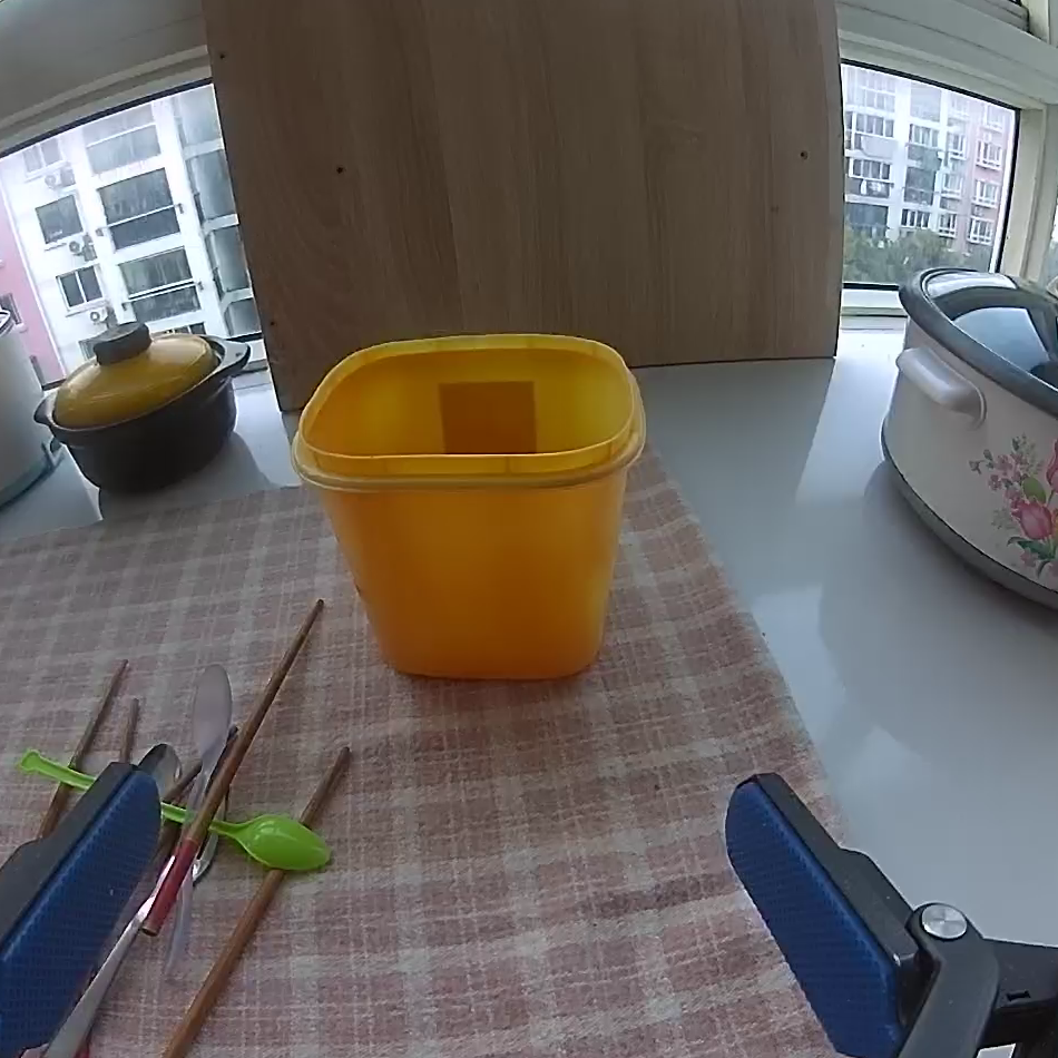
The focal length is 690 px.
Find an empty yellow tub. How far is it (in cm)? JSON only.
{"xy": [477, 529], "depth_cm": 28.3}
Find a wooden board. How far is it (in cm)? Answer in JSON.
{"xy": [522, 164], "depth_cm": 50.4}
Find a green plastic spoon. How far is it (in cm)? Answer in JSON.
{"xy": [275, 840], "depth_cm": 27.4}
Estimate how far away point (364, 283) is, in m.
0.55
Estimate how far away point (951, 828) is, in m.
0.24
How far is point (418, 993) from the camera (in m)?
0.23
